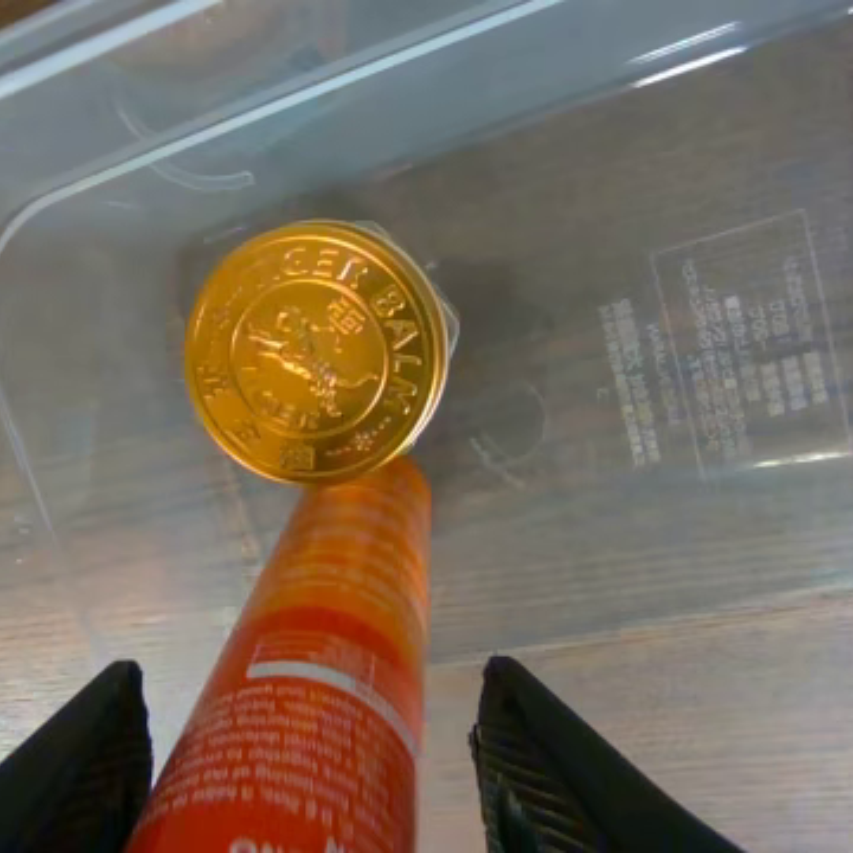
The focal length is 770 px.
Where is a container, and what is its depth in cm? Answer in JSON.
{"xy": [726, 197], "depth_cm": 15.3}
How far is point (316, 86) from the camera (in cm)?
16.1
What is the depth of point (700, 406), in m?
0.162
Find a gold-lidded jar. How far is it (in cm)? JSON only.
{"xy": [321, 328], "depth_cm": 11.7}
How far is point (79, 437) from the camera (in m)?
0.186
